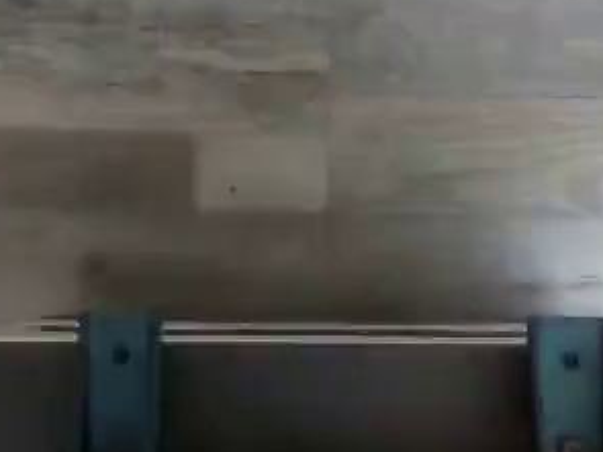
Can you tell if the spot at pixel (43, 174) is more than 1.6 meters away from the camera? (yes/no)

No

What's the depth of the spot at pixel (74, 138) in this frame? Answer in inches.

That's 38.8 inches.

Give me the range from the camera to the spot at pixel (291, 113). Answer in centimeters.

98.7 centimeters from the camera.

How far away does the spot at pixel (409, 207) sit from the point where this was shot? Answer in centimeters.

99.2 centimeters from the camera.

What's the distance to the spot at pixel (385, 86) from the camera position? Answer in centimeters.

98.8 centimeters from the camera.

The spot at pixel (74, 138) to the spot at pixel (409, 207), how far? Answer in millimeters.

Straight line: 276 millimeters.

